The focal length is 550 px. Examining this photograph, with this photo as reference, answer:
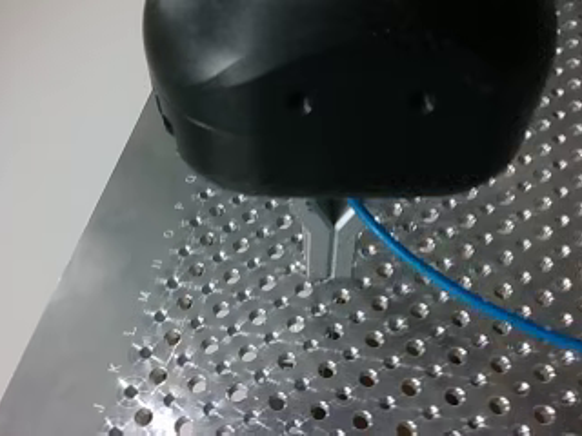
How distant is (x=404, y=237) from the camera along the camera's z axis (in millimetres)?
307

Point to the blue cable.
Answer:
(479, 306)

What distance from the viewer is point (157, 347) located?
0.279 meters

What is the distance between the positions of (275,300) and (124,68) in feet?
0.726

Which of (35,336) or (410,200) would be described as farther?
(410,200)

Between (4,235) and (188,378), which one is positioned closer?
(188,378)

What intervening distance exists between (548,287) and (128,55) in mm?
323

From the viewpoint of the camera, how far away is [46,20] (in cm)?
44.0

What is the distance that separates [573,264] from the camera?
0.293m

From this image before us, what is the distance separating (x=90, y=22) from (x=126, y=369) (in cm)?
29.2

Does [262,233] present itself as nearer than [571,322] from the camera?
No

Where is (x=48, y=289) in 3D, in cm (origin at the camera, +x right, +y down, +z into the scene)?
(-13.3, 3.9, 30.3)

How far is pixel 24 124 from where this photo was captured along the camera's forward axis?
1.228 feet

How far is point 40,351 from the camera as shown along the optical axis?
0.280 m

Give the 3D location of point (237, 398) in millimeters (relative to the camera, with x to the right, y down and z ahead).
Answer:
(-26, 87, 264)

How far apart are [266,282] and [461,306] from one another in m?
0.102

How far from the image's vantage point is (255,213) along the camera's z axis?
0.322 meters

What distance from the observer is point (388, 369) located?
268 mm
